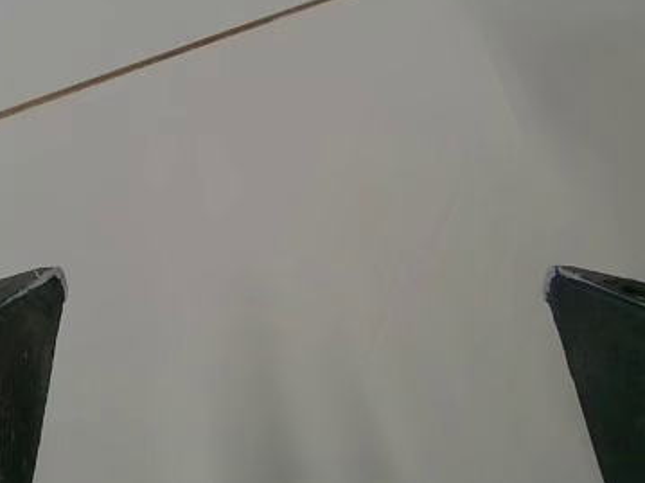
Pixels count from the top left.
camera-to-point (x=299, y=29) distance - 27.1 centimetres
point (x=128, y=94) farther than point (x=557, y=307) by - 16.6 centimetres
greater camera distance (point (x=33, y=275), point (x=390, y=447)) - point (x=390, y=447)
